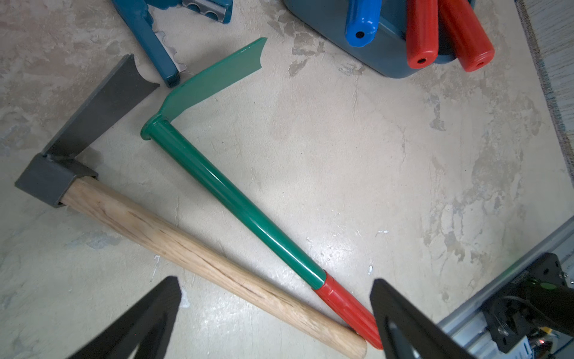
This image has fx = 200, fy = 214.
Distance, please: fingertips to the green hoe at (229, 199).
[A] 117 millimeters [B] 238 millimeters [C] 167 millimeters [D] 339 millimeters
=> A
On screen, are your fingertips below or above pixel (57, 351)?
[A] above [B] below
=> A
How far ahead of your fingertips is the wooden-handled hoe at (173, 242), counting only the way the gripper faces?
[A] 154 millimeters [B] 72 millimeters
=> B
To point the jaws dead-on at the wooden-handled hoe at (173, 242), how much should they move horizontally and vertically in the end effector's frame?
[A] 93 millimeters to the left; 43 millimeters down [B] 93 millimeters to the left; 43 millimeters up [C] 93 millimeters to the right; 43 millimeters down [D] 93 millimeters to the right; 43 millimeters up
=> A
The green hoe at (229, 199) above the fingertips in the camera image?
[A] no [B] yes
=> B
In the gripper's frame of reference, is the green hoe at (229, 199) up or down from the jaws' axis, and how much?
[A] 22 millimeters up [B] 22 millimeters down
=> B
